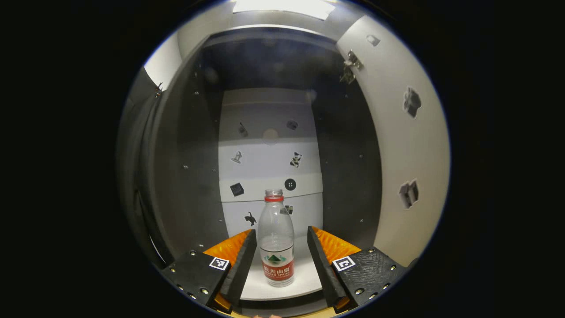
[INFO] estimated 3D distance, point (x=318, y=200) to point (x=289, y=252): 0.29 meters
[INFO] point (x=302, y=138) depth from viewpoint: 0.48 meters
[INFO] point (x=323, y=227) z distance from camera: 0.42 meters
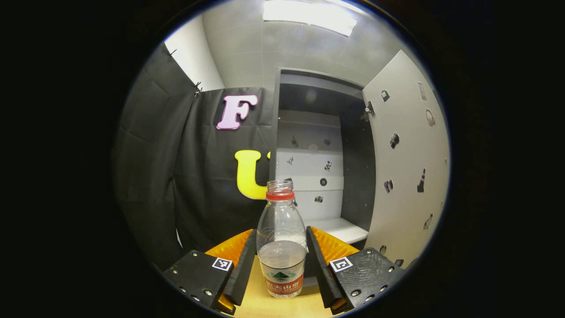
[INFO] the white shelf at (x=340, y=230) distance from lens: 0.45 meters
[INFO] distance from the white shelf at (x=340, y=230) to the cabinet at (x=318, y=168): 0.34 meters
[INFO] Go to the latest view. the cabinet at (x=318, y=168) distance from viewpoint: 0.65 meters
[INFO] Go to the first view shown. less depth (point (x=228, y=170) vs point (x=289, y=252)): Point (x=289, y=252)
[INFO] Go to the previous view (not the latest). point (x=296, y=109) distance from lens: 0.50 meters
